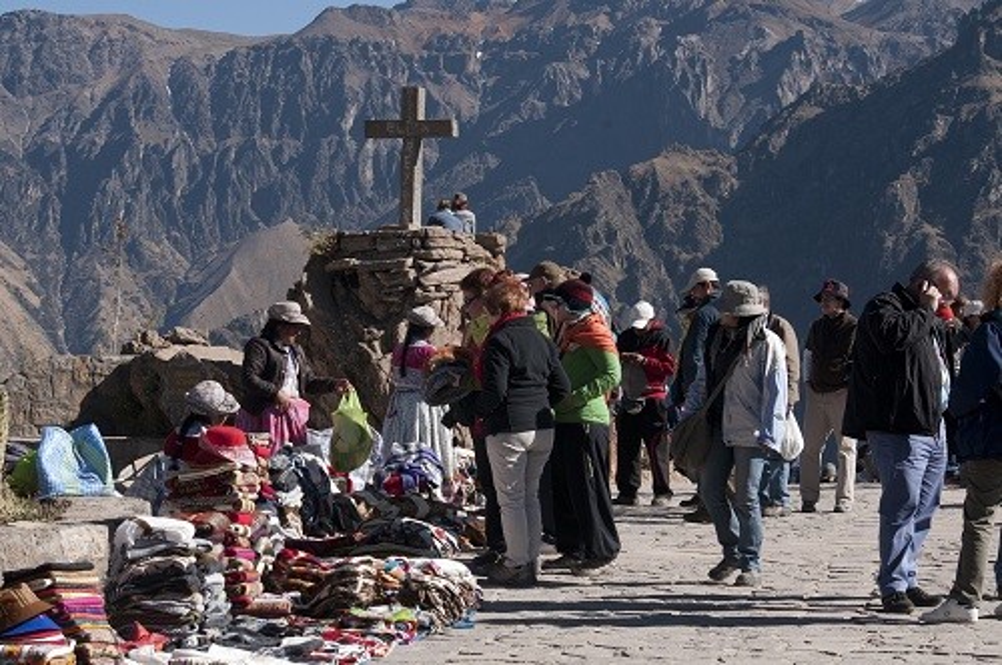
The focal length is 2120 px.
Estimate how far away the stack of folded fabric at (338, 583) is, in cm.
1032.0
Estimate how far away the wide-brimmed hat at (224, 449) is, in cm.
1130.5
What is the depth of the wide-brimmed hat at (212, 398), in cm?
1163.3
